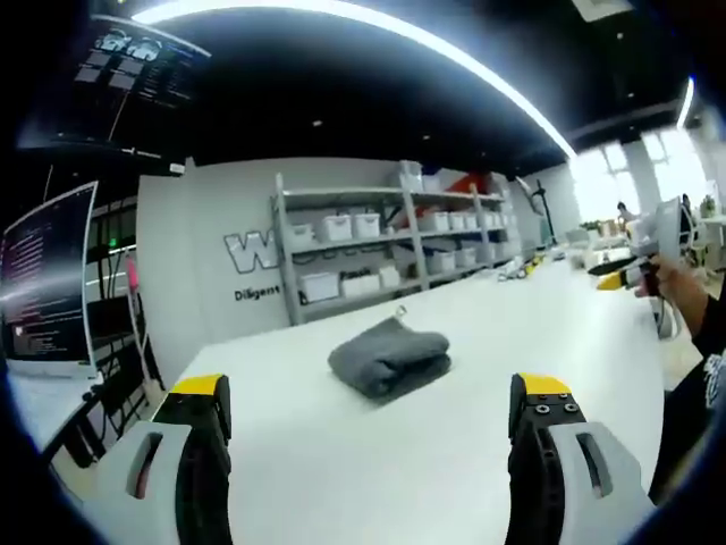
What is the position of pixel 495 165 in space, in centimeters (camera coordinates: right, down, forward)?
(279.2, -231.3, 433.3)

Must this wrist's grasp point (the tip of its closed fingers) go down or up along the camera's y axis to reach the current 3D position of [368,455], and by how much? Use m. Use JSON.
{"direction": "down", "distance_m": 0.148}

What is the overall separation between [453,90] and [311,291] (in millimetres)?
2890

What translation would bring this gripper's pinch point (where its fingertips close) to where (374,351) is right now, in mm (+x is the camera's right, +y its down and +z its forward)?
(16, 84, 265)

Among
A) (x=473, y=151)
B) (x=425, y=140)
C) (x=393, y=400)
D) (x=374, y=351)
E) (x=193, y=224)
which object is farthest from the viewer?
(x=473, y=151)

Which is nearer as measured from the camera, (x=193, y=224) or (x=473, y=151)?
(x=193, y=224)

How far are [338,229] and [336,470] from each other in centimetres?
222.1

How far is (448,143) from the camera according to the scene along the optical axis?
3390mm

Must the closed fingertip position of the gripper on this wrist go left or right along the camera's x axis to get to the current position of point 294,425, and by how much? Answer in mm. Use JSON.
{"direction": "left", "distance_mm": 101}

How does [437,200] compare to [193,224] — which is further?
[437,200]

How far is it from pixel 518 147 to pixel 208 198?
5.235 m

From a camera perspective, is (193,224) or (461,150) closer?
(193,224)

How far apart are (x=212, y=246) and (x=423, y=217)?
2747mm

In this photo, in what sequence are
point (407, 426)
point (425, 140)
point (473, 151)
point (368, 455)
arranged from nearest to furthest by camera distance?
point (368, 455)
point (407, 426)
point (425, 140)
point (473, 151)

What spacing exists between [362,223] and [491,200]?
293.6 centimetres

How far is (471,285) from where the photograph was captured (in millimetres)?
1247

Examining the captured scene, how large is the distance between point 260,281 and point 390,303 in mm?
1833

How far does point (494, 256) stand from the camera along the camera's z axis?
3.816m

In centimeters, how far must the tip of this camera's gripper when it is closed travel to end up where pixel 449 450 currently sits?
17.1

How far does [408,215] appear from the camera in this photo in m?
2.756

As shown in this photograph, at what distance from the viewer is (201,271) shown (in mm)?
2154

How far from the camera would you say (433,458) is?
0.591 feet

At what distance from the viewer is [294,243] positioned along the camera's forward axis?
2267mm

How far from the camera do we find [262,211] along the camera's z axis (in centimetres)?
259.1

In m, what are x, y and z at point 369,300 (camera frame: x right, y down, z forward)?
(0.029, 0.371, 3.088)

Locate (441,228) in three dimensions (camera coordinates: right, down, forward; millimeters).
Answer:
(1018, -581, 3129)

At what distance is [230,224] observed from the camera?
7.820 ft
